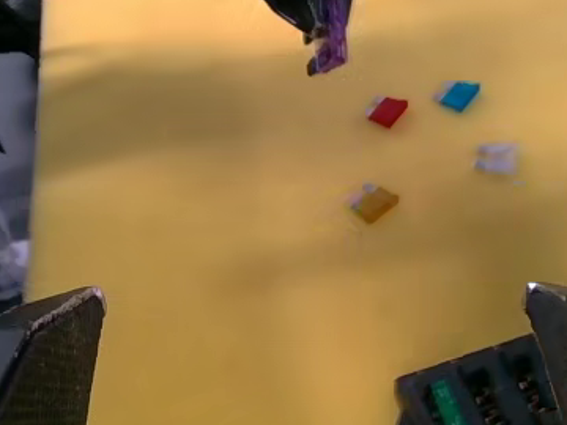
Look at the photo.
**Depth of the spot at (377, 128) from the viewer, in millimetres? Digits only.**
310

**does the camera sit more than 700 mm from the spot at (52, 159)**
No

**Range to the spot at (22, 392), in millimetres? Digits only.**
69

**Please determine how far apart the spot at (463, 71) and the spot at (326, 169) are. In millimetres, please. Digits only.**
92

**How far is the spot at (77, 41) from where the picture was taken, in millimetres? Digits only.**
392

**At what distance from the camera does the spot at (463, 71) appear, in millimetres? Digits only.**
324

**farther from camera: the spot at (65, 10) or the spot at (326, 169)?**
spot at (65, 10)

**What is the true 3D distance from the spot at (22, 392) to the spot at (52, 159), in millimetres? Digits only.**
288

